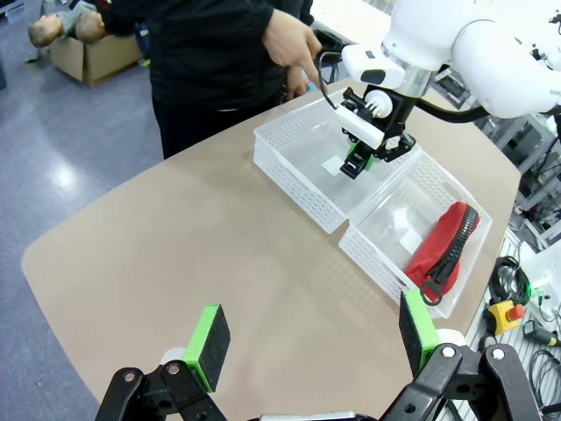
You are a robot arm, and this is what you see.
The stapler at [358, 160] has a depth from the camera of 20.5 in.
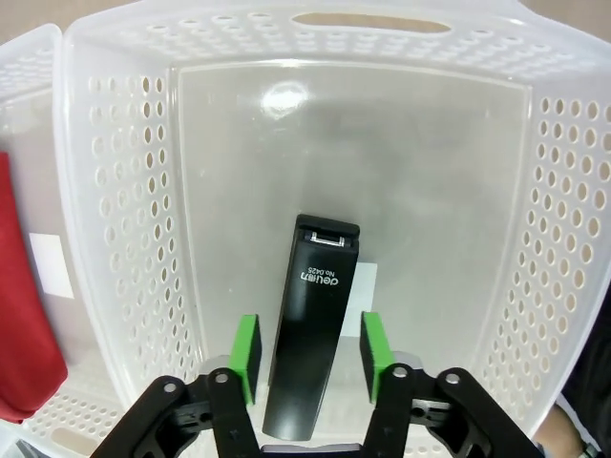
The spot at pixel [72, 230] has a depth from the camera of 4.3 in.
